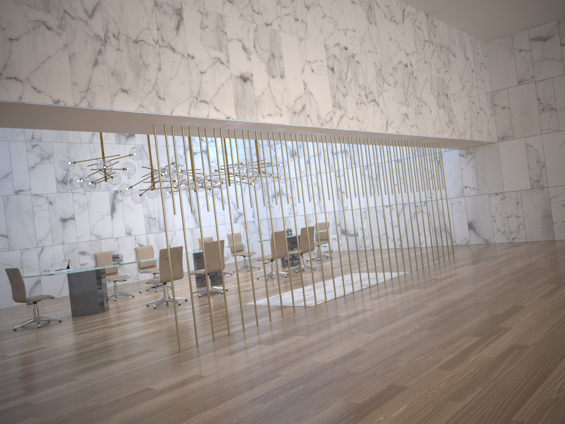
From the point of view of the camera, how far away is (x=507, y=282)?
7.43 m

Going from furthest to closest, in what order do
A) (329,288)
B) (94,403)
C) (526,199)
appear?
(526,199) → (329,288) → (94,403)

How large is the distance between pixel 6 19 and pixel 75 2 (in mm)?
683

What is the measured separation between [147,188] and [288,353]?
6893 millimetres

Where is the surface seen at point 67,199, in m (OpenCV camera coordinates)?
(-5.30, -0.31, 12.74)

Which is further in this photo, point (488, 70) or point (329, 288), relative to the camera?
point (488, 70)

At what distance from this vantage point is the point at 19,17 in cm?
429

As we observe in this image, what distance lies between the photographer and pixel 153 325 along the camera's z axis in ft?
23.8

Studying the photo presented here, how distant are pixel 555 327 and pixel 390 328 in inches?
61.2

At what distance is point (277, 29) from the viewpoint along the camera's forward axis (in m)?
6.82

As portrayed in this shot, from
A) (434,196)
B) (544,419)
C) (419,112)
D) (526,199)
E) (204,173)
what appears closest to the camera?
(544,419)

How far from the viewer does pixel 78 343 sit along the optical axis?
21.8 feet

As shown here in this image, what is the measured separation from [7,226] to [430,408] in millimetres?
10996

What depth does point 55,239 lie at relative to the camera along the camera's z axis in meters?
12.4

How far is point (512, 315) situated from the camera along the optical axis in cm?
546

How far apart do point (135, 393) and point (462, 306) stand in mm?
3867

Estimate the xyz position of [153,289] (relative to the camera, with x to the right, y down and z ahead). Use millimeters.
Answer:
(-2938, 1755, 11827)

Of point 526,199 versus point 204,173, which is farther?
point 526,199

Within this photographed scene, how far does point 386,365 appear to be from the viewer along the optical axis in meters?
4.28

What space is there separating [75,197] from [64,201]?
305mm

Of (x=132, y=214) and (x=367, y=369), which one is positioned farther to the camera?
(x=132, y=214)

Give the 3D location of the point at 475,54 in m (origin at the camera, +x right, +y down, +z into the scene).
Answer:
(4.57, -3.73, 12.30)

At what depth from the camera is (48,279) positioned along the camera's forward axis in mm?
12225
